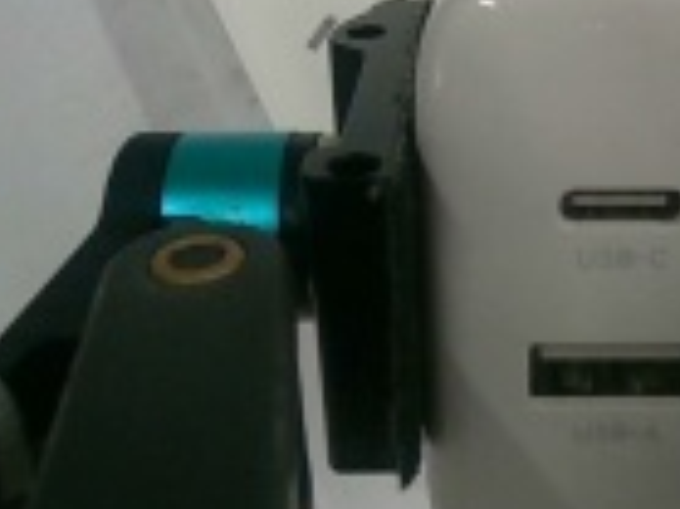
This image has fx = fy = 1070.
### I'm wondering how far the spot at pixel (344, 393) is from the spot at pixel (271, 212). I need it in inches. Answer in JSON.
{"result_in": 0.7}

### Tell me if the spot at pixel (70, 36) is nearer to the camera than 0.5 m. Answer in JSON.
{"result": true}

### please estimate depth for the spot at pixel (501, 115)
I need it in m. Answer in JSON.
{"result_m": 0.088}

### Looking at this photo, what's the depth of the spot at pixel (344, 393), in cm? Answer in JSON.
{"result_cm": 9.4}

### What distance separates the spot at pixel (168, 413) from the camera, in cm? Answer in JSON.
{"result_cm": 6.6}

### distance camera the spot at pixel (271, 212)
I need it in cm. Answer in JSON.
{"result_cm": 9.6}

